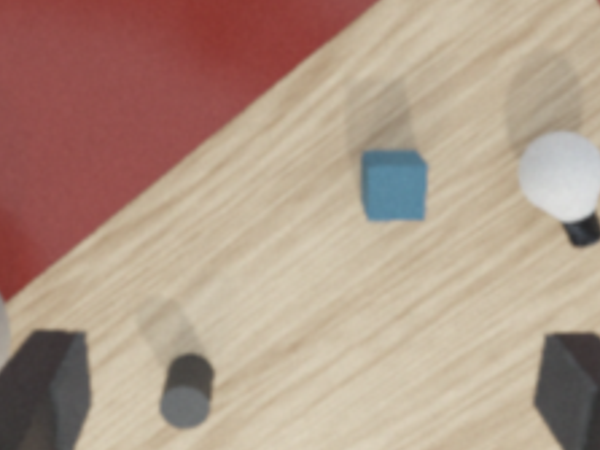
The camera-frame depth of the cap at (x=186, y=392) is 28 cm.
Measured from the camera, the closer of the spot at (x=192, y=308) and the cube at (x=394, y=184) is the cube at (x=394, y=184).
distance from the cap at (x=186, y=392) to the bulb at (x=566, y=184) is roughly 17 cm
